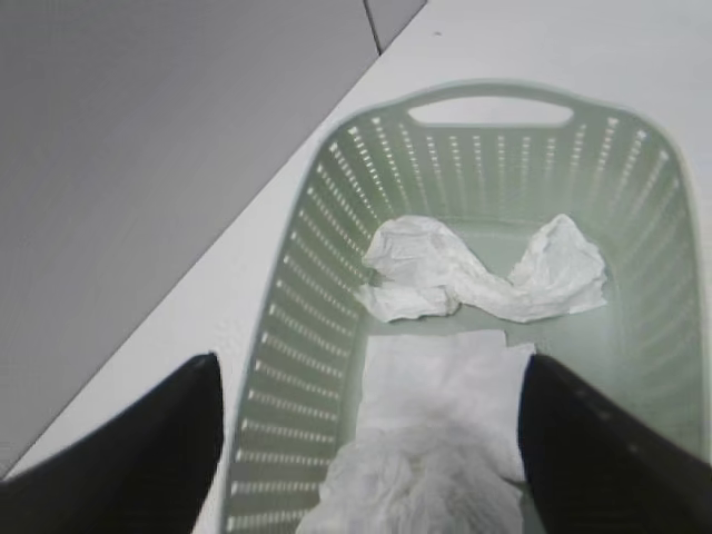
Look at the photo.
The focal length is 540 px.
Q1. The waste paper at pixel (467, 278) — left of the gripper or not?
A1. No

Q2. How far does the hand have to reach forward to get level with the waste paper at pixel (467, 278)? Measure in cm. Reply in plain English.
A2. About 16.6 centimetres.

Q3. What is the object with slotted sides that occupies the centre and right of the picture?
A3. A plastic basket

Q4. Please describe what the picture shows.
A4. The picture shows a pale green plastic basket with slotted sides on a white surface, holding several crumpled white tissue-like pieces, with two dark gripper fingers at the lower edge.

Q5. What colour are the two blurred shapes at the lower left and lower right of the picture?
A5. They are black.

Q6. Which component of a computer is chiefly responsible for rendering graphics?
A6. The graphics processing unit

